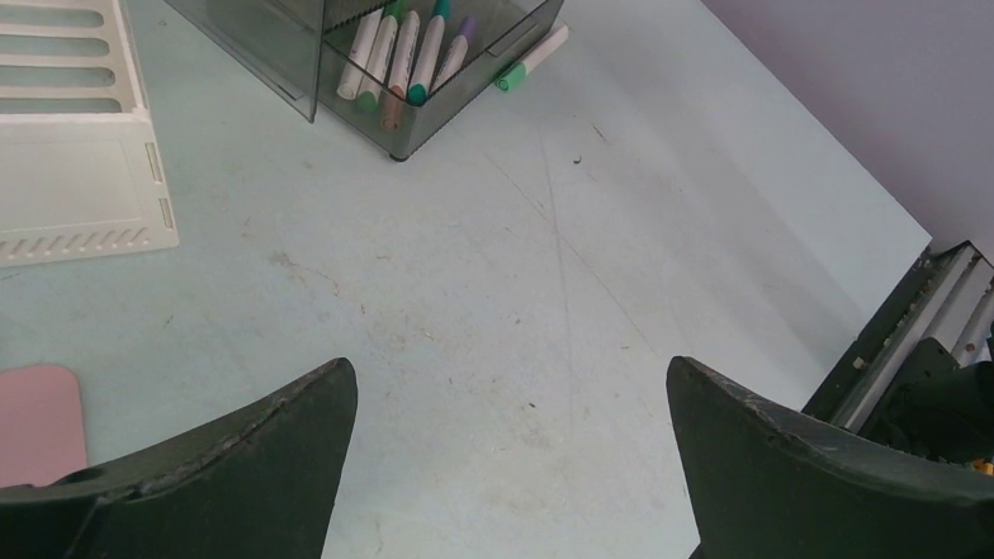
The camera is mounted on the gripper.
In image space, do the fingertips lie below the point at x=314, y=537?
No.
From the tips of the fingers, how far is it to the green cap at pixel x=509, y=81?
0.345 meters away.
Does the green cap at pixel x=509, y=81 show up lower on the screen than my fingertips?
No.
